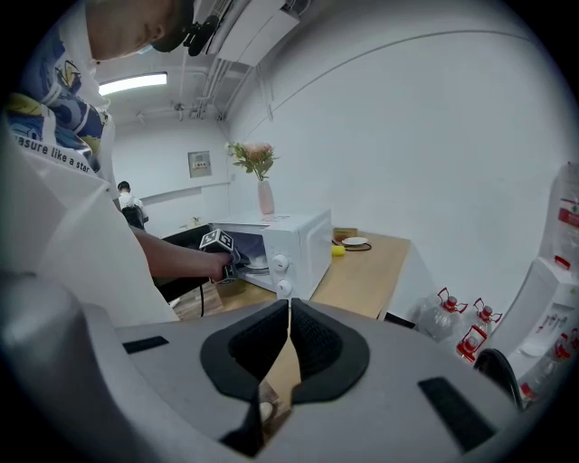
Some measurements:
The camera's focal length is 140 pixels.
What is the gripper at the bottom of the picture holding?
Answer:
Nothing
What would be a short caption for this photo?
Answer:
Person reaching toward a white microwave
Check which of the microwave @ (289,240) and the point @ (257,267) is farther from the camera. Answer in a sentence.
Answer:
The point @ (257,267) is further away.
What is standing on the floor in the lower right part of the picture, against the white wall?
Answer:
They are large clear plastic bottles with red caps and handles.
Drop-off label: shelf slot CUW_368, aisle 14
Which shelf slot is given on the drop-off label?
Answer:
The shelf slot is CUW_368.
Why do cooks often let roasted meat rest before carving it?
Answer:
Resting helps the meat hold on to its juices when it is cut.
